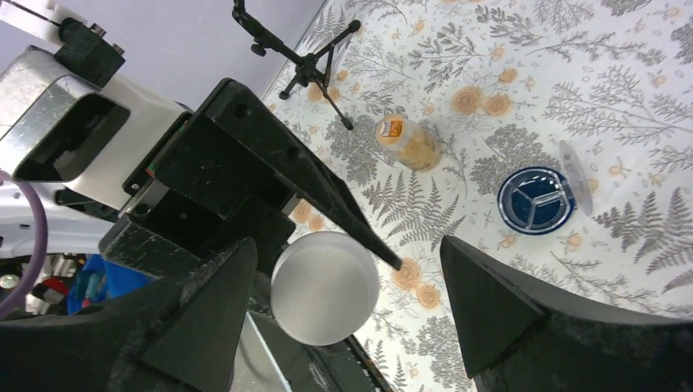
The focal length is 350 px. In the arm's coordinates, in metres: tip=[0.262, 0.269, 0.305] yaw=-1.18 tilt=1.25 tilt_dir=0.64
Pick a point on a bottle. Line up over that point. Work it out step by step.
Bottle: at (410, 143)
Where the gripper would land: (347, 243)
Error right in the image: about -0.075 m (as if seen from straight overhead; perspective puts the point's pixel right of the landing spot)
Error up in the image: about 0.155 m
Image right, in the arm's axes = (cos(yaw), sin(yaw)) = (cos(-1.18), sin(-1.18)) = (0.381, -0.925)
Image up, in the arm's axes = (-sin(yaw), cos(yaw)) = (0.925, 0.381)
Move = error right * image right + error up * image up = -0.075 * (0.381, -0.925) + 0.155 * (0.925, 0.381) = (0.115, 0.128) m
Goal = tip + move = (0.262, 0.269) + (0.115, 0.128) = (0.377, 0.397) m
Length of the move = sqrt(0.115^2 + 0.128^2) = 0.172 m
Lined up already (within 0.02 m)? 0.172 >= 0.02, so no
